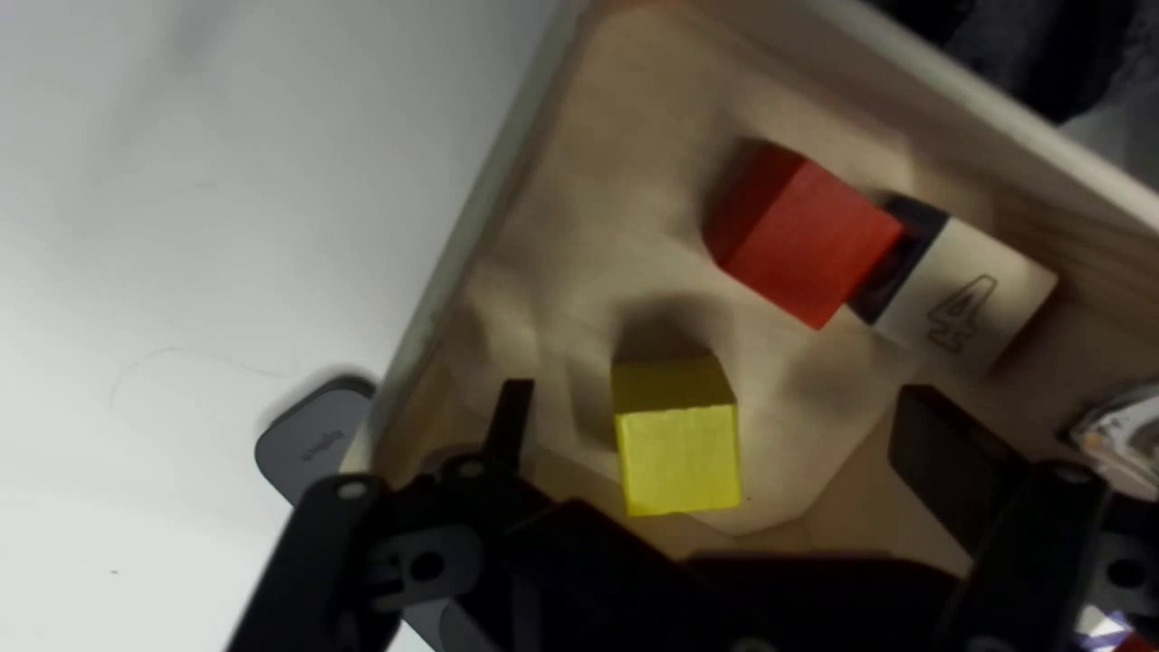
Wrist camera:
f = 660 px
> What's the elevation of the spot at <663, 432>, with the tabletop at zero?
It's 1.4 inches up.
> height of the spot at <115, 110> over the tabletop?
Its height is 0.0 inches.
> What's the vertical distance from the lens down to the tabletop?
It's 7.0 inches up.
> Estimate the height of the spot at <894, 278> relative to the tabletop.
It's 1.2 inches up.
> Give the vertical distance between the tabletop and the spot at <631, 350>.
It's 0.0 inches up.
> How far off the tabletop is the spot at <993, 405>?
It's 1.2 inches up.
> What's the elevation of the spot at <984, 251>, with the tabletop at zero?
Its height is 1.3 inches.
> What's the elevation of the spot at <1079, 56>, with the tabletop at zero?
It's 1.7 inches up.
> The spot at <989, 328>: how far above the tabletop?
Its height is 1.3 inches.
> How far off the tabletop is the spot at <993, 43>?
Its height is 1.4 inches.
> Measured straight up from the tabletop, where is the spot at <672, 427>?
It's 1.4 inches up.
